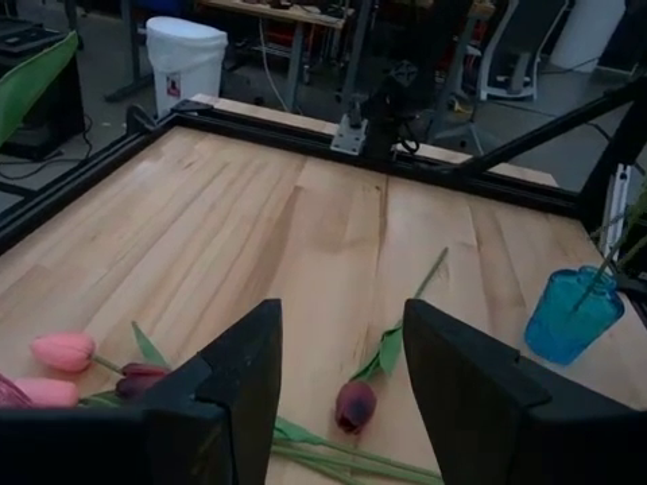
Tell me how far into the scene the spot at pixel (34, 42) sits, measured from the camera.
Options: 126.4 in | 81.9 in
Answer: 81.9 in
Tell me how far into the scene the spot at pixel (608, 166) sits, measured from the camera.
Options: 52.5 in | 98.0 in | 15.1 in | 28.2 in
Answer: 28.2 in
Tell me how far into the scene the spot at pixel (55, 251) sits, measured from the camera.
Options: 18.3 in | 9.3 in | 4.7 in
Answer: 18.3 in
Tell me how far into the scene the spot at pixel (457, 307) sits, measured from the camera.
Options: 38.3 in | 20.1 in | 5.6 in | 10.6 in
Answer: 20.1 in
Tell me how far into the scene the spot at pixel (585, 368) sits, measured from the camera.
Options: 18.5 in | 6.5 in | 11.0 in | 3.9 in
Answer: 18.5 in
